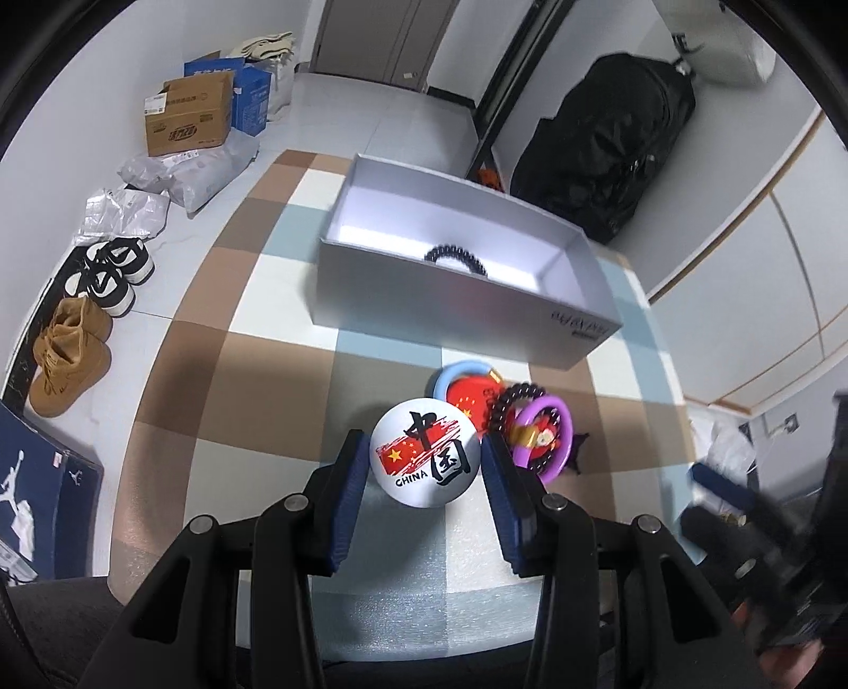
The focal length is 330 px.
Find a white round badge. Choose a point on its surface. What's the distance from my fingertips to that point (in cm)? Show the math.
Where the fingertips would meet: pixel (422, 446), depth ≈ 13.1 cm
White round badge: pixel (425, 445), depth ≈ 11.6 cm
Ahead = object depth − fingertip depth = 11.6 − 13.1 = -1.5 cm
Right of the fingertips ≈ 0.1 cm
Down from the fingertips ≈ -0.4 cm
Distance = √(ahead² + right² + down²) = √((-1.5)² + 0.1² + (-0.4)²) = 1.6 cm
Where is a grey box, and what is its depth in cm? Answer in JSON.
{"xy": [543, 307], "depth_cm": 16.3}
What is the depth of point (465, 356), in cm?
20.0
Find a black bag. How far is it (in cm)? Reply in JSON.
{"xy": [587, 166], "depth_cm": 39.9}
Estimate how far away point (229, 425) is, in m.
0.14
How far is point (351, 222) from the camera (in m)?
0.22
